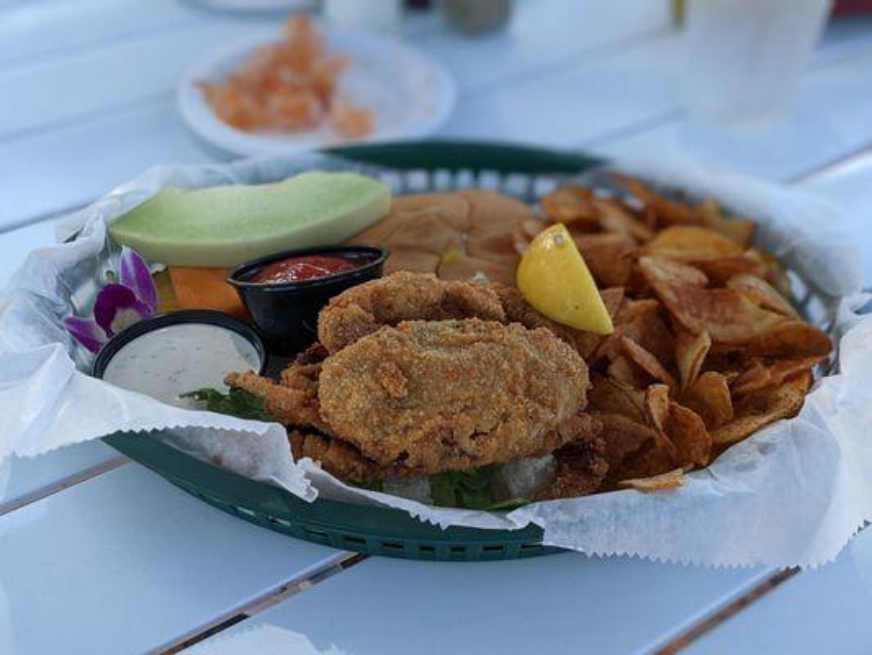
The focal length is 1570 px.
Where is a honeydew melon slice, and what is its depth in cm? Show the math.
Pixel: (251, 220)
Edges: (113, 236), (388, 200)
Apparent span = √((388 − 113)² + (236 − 200)²) = 277 px
Actual span ≈ 12.0 cm
Depth = focal length × actual span / apparent span = 1570 × 12.0 / 277 = 68.0 cm
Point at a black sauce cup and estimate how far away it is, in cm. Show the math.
Pixel: (300, 297)
Edges: (252, 318), (386, 251)
Apparent span = √((386 − 252)² + (318 − 251)²) = 150 px
Actual span ≈ 6.0 cm
Depth = focal length × actual span / apparent span = 1570 × 6.0 / 150 = 62.8 cm
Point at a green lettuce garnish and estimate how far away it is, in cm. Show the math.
Pixel: (439, 483)
Edges: (190, 392), (527, 503)
Apparent span = √((527 − 190)² + (503 − 392)²) = 355 px
Actual span ≈ 13.0 cm
Depth = focal length × actual span / apparent span = 1570 × 13.0 / 355 = 57.5 cm
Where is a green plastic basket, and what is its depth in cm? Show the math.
Pixel: (346, 514)
Edges: (306, 539), (498, 146)
Apparent span = √((498 − 306)² + (539 − 146)²) = 437 px
Actual span ≈ 15.5 cm
Depth = focal length × actual span / apparent span = 1570 × 15.5 / 437 = 55.7 cm
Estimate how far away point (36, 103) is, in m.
0.93
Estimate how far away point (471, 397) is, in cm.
55.8
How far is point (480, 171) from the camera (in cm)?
79.0
